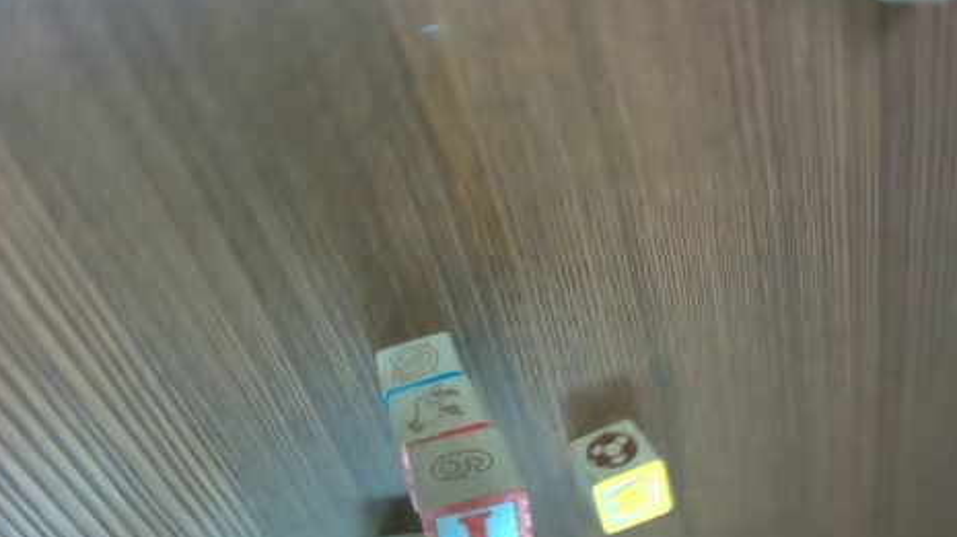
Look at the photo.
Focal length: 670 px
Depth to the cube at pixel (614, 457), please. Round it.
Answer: 27 centimeters.
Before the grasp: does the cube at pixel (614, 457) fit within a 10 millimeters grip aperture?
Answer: Nope.
